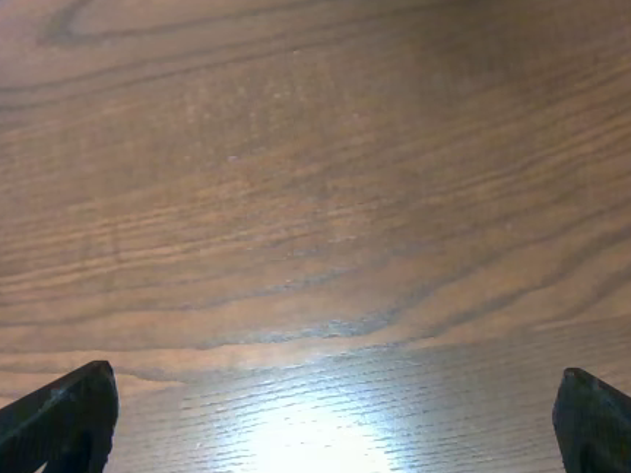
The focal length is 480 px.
At what distance from the camera does the spot at pixel (555, 359) appear? Give it in inches. Digits only.
10.2
Judging from the image, how far is the spot at pixel (257, 431) from the spot at pixel (449, 124)? Give it in inches. Digits only.
8.6
Give me the direct distance from the spot at pixel (586, 276) to the spot at pixel (194, 298). Give it in inches. Digits only.
9.1
how far is the spot at pixel (555, 359) from the spot at pixel (298, 97) in real life
Give it in inches. Digits only.
8.4
the depth at the spot at pixel (298, 97)? Give it in inches. Digits only.
11.4
Where along the depth axis is the spot at pixel (257, 431), counting from the camera? Give it in inches. Digits only.
11.6
As seen in the photo, which lies farther from the camera: the spot at pixel (586, 276) or the spot at pixel (194, 298)?
spot at pixel (194, 298)
What's the camera's distance to the spot at pixel (149, 199)? Give it in inches. Digits only.
12.2
